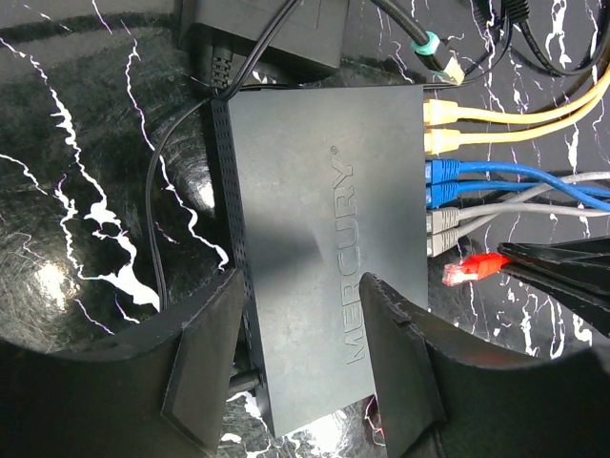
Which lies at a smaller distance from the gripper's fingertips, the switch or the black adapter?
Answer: The switch
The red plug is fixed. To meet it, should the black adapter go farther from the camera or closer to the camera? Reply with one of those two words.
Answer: Farther
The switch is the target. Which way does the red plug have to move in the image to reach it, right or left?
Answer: Left
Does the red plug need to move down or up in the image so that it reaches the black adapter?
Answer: Up
